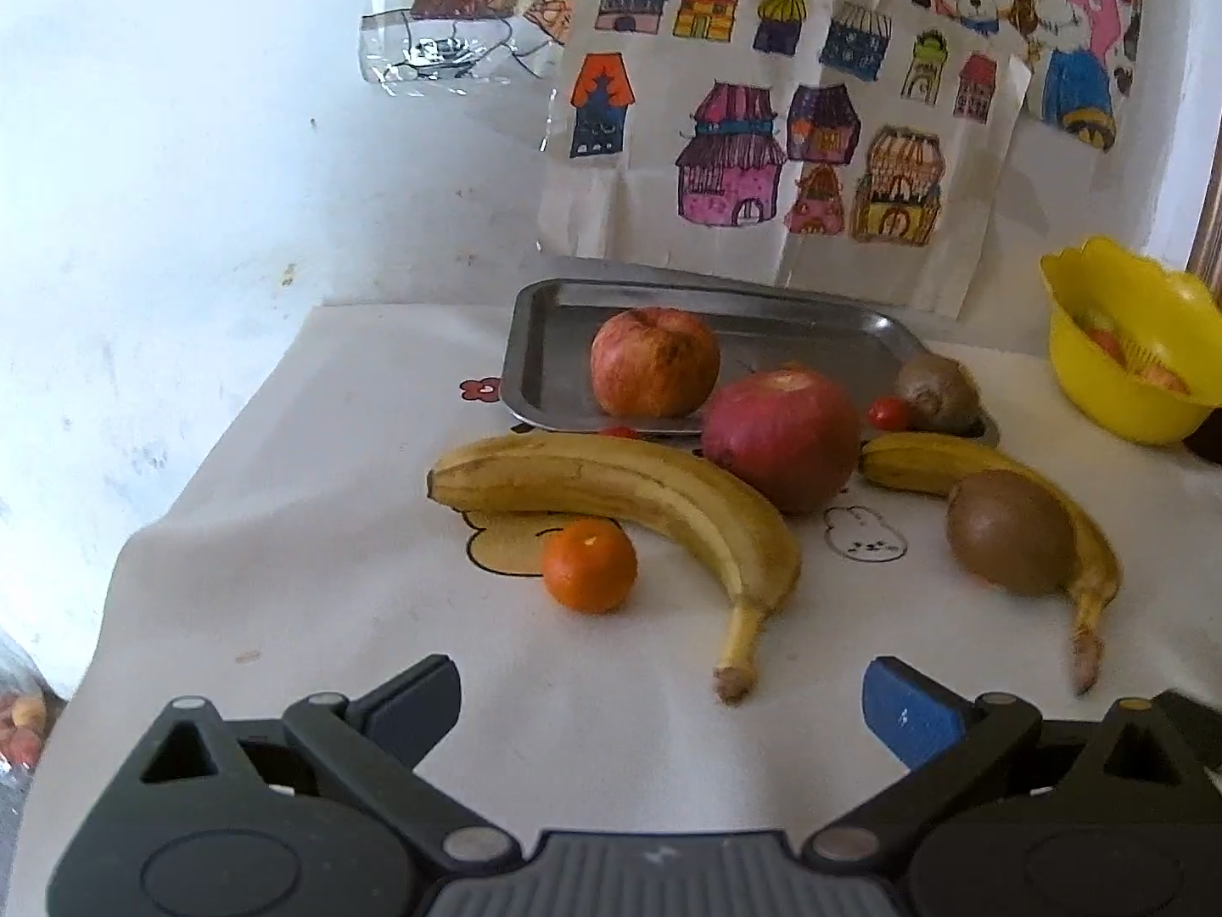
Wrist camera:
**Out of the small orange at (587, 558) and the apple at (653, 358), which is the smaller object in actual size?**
The small orange

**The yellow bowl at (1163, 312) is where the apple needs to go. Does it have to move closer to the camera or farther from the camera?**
Farther

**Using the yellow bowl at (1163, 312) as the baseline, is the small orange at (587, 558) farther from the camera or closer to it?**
Closer

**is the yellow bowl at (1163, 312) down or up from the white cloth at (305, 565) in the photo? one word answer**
Up

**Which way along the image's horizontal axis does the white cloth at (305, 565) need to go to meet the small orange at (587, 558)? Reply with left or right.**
Right

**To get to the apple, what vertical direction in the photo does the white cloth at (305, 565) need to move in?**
Up

